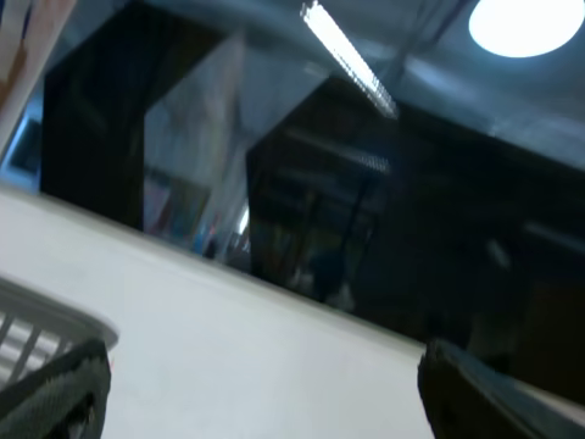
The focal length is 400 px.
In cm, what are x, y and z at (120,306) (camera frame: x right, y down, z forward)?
(-29.0, 14.6, 64.4)

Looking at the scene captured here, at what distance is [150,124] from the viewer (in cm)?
73.2

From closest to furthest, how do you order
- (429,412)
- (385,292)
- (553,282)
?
(429,412) < (385,292) < (553,282)

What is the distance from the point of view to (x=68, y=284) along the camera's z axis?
0.64 meters

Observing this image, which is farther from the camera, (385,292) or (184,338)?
(385,292)

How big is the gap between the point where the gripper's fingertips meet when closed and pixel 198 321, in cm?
59.5

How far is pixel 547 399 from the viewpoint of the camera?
2.371ft

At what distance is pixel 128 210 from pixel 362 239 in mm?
432

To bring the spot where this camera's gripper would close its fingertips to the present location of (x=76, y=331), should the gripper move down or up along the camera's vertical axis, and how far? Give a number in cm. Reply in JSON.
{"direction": "down", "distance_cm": 9.4}

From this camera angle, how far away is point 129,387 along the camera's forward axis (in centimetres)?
63.1

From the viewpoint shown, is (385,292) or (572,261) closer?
(385,292)

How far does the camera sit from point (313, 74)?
2.565 ft

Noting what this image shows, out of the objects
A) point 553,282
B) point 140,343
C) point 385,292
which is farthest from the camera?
point 553,282

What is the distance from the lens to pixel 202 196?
0.72m

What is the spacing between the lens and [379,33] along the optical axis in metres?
0.80

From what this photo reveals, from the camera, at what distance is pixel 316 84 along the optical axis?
78.0cm

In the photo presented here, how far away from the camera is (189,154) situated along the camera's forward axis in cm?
73.4

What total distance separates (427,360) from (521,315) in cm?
78.2

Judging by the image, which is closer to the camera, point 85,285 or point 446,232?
point 85,285

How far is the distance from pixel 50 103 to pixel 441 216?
0.77 metres

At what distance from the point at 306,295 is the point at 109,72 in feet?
1.84

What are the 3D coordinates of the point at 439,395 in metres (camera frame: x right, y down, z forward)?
(0.031, 0.038, 0.087)

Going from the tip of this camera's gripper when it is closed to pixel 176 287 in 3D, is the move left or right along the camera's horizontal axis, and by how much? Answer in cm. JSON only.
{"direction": "left", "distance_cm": 18.9}

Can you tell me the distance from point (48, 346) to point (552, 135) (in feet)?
3.06

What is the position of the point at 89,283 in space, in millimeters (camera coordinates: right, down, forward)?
(-343, 108, 643)

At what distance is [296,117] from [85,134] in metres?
0.40

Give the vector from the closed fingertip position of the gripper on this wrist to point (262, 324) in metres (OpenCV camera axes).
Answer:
(-0.044, 0.143, 0.569)
